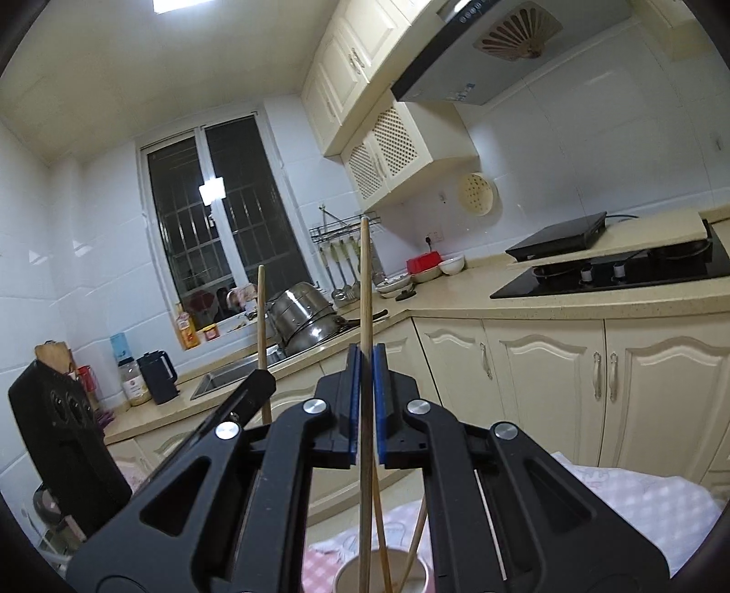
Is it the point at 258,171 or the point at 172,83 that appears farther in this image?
the point at 258,171

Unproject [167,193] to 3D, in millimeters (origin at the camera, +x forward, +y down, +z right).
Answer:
(1387, -551, -1263)

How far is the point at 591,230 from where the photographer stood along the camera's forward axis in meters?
0.578

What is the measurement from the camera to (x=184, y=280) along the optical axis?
1.411m

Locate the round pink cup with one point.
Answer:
(418, 577)

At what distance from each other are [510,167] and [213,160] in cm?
172.3

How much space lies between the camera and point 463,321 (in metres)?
0.903

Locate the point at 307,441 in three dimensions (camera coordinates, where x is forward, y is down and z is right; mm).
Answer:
(67, 44, -17)

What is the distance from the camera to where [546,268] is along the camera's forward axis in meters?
0.752

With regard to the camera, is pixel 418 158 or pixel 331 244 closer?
pixel 418 158

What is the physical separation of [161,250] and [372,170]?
52.73 inches

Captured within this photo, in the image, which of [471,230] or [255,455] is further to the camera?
[471,230]

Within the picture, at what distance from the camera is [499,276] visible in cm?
105.3

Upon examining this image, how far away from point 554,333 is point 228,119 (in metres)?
2.105

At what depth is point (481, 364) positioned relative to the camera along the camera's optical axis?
887 mm

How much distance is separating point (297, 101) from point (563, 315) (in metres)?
2.006

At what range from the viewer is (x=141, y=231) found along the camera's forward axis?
48.02 inches

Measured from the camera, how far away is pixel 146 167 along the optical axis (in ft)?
4.317
